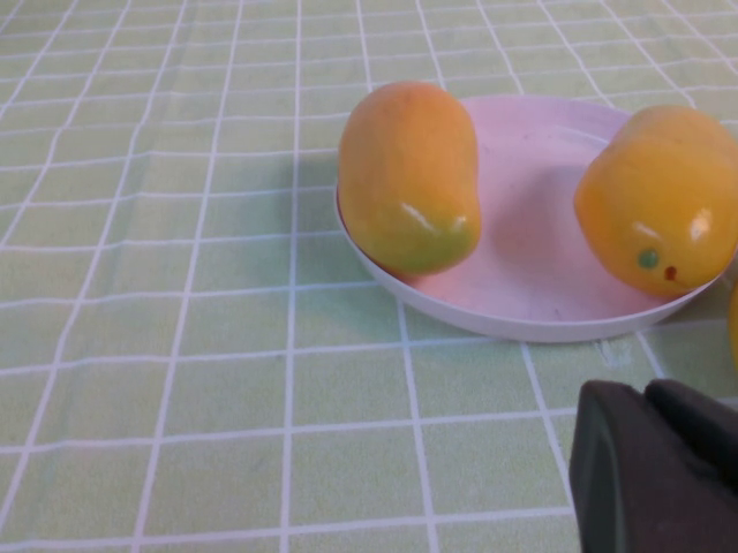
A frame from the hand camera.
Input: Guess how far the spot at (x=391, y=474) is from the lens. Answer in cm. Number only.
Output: 24.8
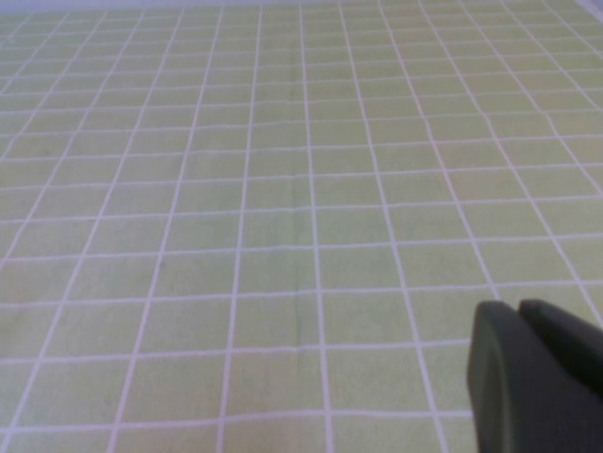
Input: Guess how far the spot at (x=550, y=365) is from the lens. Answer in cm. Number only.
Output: 8.8
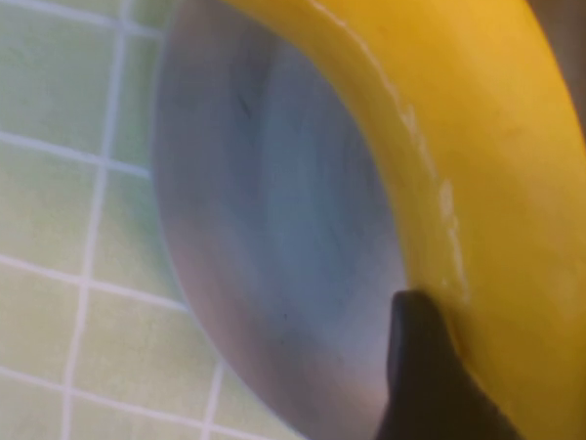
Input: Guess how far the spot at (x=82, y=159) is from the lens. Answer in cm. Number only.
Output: 17.5
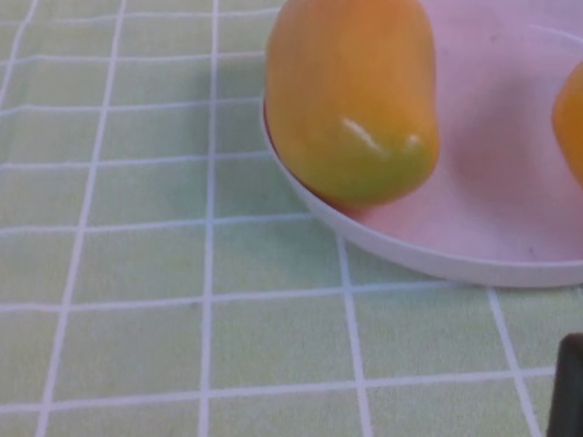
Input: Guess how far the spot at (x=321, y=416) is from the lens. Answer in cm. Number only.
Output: 25.5
